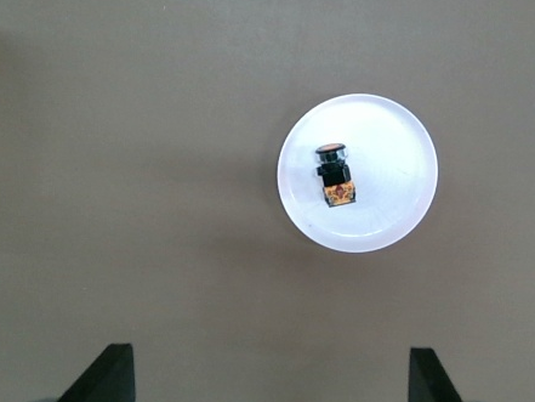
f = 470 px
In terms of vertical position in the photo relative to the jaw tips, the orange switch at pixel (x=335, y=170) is further up.
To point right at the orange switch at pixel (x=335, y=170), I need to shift 1.8 inches right and 1.4 inches up.
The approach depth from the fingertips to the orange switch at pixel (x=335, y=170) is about 14.6 inches.
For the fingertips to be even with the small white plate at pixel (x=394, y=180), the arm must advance 15.7 inches.
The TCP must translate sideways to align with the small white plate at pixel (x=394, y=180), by 4.6 inches right.
